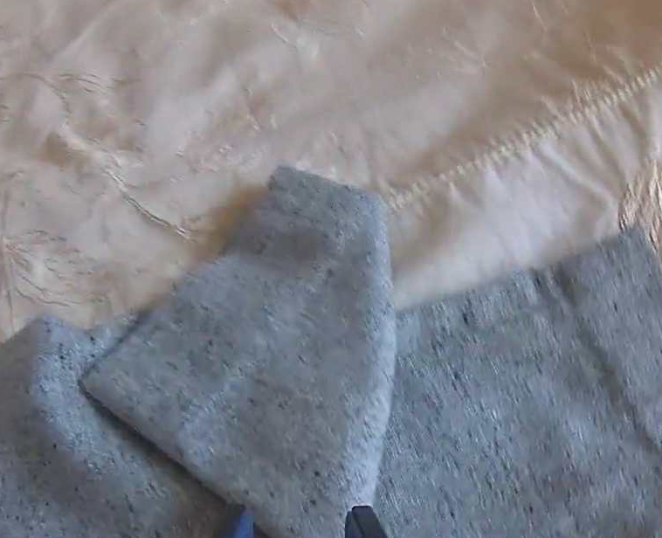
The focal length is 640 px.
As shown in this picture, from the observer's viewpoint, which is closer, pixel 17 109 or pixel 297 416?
pixel 297 416

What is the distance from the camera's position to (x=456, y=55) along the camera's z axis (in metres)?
0.319

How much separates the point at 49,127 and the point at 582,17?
28.7 cm

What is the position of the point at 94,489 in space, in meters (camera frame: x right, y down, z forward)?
(-0.082, 0.075, 0.206)

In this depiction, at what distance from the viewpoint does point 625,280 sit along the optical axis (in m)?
0.245

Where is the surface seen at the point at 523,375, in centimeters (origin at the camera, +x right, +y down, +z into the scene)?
(7.1, 3.8, 22.9)

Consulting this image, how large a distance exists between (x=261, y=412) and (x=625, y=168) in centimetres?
19.4

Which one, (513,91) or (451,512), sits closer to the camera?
(451,512)

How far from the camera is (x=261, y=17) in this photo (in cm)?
34.1

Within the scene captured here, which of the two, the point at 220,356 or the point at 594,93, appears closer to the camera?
the point at 220,356

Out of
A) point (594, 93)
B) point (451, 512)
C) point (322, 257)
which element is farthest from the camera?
point (594, 93)

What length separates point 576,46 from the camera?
0.313 meters

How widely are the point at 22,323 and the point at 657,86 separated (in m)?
0.312

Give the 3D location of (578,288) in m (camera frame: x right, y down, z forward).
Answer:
(0.098, 0.006, 0.245)

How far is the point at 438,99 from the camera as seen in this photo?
0.300 meters

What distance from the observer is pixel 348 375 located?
0.221m

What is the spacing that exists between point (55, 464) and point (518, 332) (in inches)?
6.99

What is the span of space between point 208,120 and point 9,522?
19.5 cm

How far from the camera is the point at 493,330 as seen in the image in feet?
0.780

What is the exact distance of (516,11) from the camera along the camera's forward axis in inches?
13.28

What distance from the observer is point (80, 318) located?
9.34 inches

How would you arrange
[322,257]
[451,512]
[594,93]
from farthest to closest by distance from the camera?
[594,93], [322,257], [451,512]
